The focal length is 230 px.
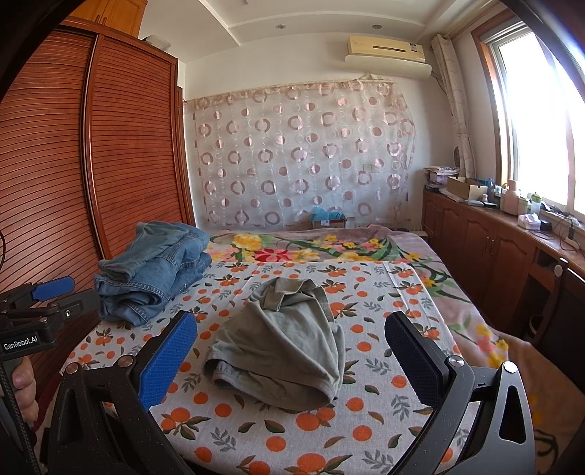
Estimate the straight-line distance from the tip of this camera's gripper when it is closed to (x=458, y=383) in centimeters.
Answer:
9.6

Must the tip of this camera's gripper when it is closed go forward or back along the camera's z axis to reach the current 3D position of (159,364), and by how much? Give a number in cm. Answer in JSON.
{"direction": "back", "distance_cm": 5.8}

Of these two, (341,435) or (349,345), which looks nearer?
(341,435)

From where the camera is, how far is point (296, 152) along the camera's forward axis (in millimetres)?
2056

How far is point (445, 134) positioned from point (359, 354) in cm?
250.0

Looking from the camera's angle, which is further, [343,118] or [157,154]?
[343,118]

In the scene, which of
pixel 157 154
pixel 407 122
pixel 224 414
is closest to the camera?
pixel 224 414

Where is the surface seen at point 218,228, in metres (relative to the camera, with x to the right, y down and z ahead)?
(-0.790, -0.264, 2.448)

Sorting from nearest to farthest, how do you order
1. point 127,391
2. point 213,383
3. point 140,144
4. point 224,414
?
point 127,391
point 224,414
point 213,383
point 140,144

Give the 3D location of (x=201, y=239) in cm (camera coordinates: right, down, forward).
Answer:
(-22.3, -3.3, 54.8)

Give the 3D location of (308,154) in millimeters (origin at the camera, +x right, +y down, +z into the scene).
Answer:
(183, -946, 2050)

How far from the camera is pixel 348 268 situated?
492mm

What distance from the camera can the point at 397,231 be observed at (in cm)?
151.0

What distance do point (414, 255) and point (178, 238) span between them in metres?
1.158

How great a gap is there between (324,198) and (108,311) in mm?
2088

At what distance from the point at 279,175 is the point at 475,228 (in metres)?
1.789

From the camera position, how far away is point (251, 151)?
6.889 ft

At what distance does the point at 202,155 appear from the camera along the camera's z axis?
216.5 cm

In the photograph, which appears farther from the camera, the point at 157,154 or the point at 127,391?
the point at 157,154

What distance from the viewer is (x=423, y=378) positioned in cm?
6.6

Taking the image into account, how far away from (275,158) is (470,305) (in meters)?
2.005

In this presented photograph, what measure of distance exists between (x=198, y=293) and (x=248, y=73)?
2436 millimetres

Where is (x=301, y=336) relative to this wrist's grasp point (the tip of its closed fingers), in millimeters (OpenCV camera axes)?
(12, 61, 120)

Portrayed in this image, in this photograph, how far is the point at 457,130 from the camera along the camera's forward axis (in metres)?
1.455

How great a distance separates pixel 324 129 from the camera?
194.1cm

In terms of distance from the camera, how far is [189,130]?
2.078 meters

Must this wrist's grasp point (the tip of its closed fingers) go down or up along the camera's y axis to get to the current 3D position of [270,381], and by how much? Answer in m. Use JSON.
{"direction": "down", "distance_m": 0.108}
